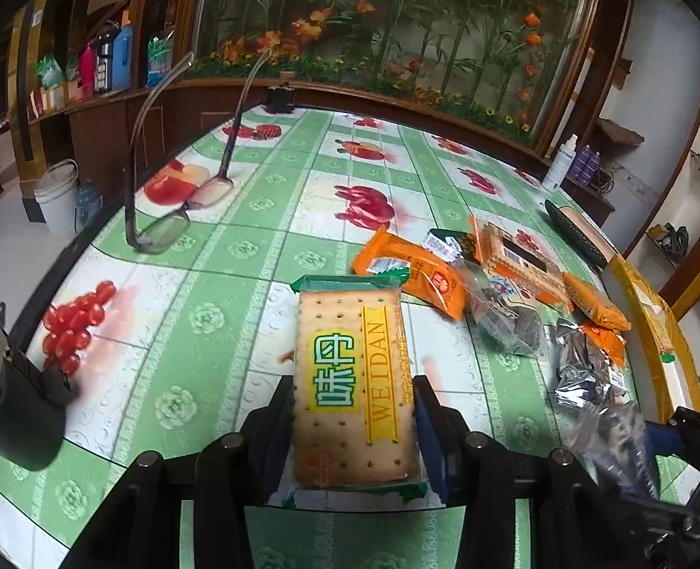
Is it more than 300 mm from the camera to the spot at (225, 317)? Return JSON.
=> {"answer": false}
What's the straight distance from the cracker pack seen at (352, 381) over to the spot at (350, 325)? Use millimetres. Return JSON.
=> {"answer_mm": 26}
Which of these two is further from the camera: the spot at (412, 366), the cracker pack seen at (352, 381)? Return JSON.
=> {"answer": "spot at (412, 366)"}
Measured from the camera, is the spot at (166, 308) farther than the spot at (339, 432)? Return JSON.
=> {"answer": true}
Depth estimate for the spot at (556, 407), please. Use millimetres. Return JSON.
=> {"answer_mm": 165}
Find the depth of the spot at (350, 325). Use millimetres. Return JSON.
=> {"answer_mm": 126}
